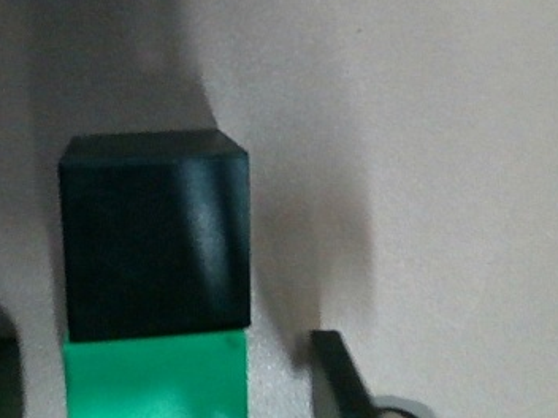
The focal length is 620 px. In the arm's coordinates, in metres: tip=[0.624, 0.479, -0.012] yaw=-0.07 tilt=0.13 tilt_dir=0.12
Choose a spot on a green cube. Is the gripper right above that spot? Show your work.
Green cube: pixel (159, 404)
Going straight down, the gripper lands at: (163, 352)
Error right in the image ~ -0.004 m
Error up in the image ~ 0.013 m (as if seen from straight overhead; perspective puts the point's pixel below the landing spot)
Image right, in the arm's axes = (cos(yaw), sin(yaw)) = (cos(-0.07), sin(-0.07)) = (0.998, -0.070)
Image up, in the arm's axes = (-sin(yaw), cos(yaw)) = (0.070, 0.998)
Move = error right * image right + error up * image up = -0.004 * (0.998, -0.070) + 0.013 * (0.070, 0.998) = (-0.003, 0.013) m
Goal = tip + move = (0.624, 0.479) + (-0.003, 0.013) = (0.621, 0.492) m
Length of the move = sqrt((-0.003)**2 + 0.013**2) = 0.013 m
Lined up (within 0.02 m)? 0.013 < 0.02, so yes
